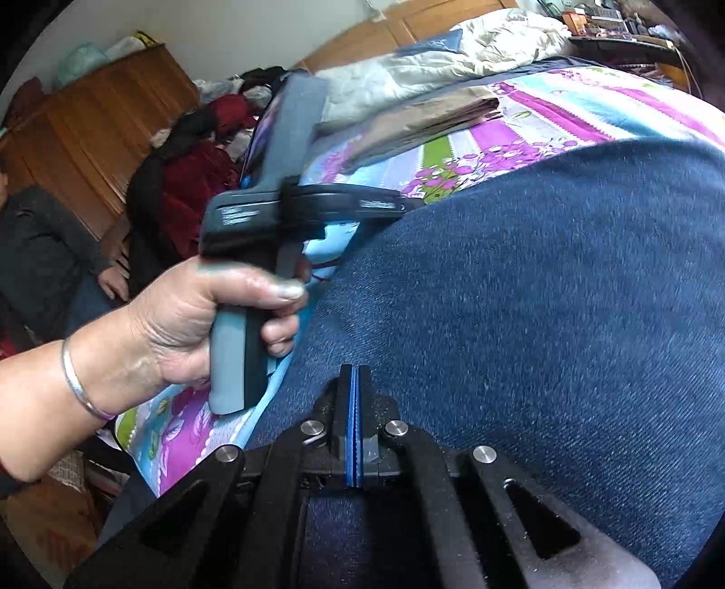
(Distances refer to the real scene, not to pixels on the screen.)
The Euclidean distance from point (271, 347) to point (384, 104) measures 117.6 cm.
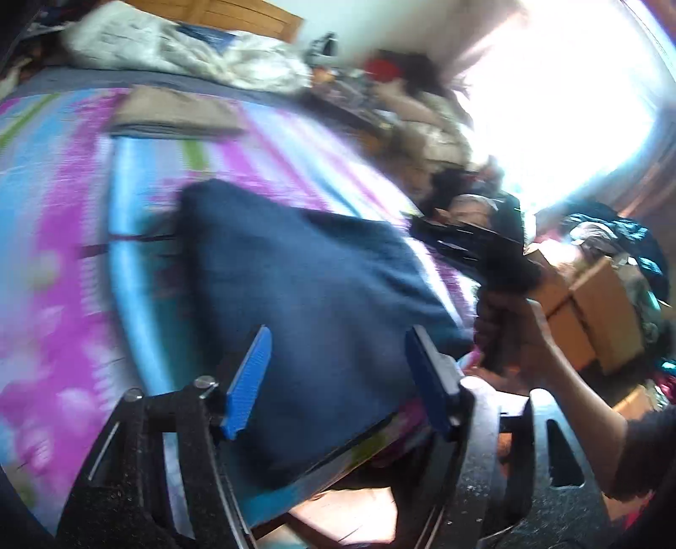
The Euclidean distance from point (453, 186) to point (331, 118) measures 83.3 cm.
